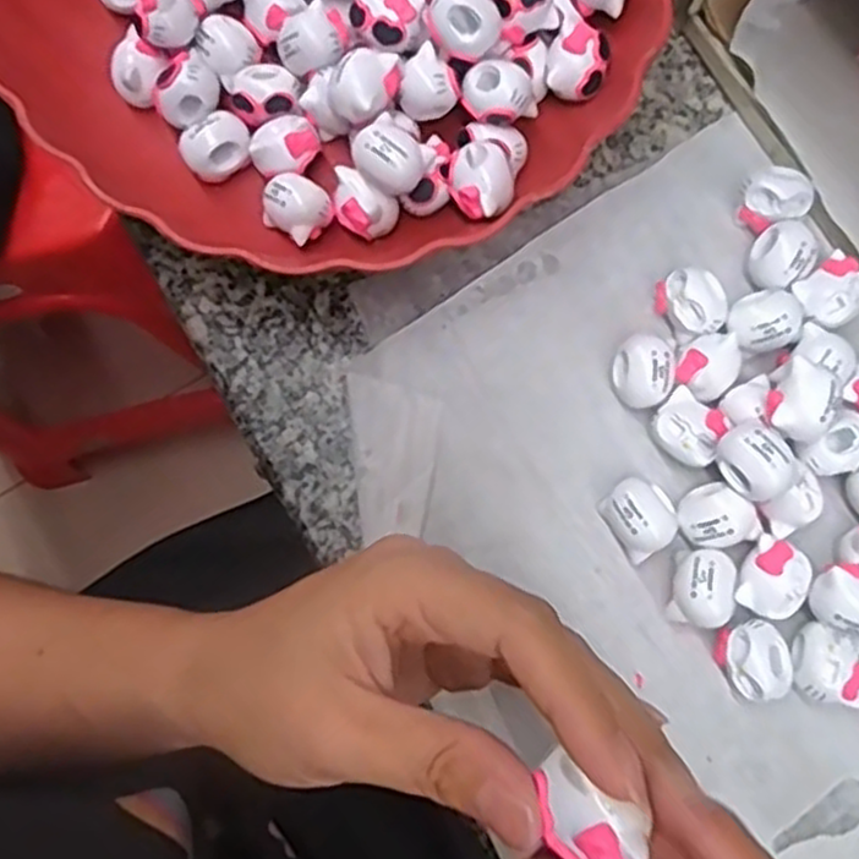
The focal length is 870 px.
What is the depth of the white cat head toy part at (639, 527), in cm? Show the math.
Endpoints: (620, 482), (663, 551)
Real size ≈ 2.8 cm
Apparent size = √((663 - 620)² + (551 - 482)²) = 81 px
Depth = focal length · real size / apparent size = 870 · 2.8 / 81 = 30.1 cm
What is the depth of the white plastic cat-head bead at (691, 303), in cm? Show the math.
Endpoints: (654, 303), (728, 303)
Real size ≈ 2.7 cm
Apparent size = 728 - 654 = 74 px
Depth = focal length · real size / apparent size = 870 · 2.7 / 74 = 31.7 cm
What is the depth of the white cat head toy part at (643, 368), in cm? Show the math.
Endpoints: (643, 333), (643, 411)
Real size ≈ 2.8 cm
Apparent size = 411 - 333 = 78 px
Depth = focal length · real size / apparent size = 870 · 2.8 / 78 = 31.2 cm
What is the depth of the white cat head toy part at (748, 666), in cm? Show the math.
Endpoints: (754, 618), (754, 703)
Real size ≈ 2.8 cm
Apparent size = 703 - 618 = 85 px
Depth = focal length · real size / apparent size = 870 · 2.8 / 85 = 28.7 cm
